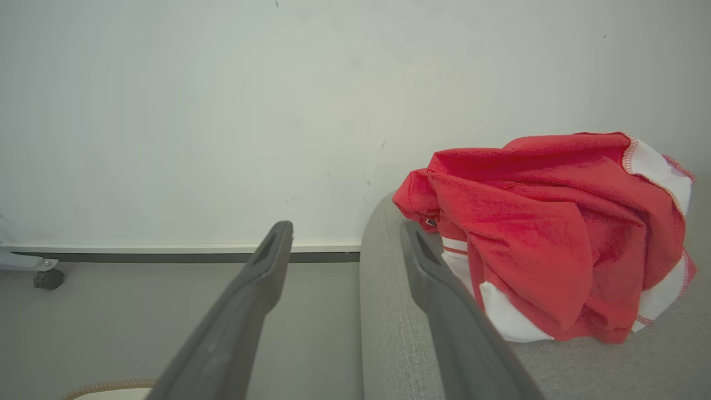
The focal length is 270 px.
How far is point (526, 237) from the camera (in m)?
0.190
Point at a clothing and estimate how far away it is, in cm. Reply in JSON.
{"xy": [556, 239], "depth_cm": 18.7}
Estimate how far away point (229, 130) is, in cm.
52.7
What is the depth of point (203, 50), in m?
0.446
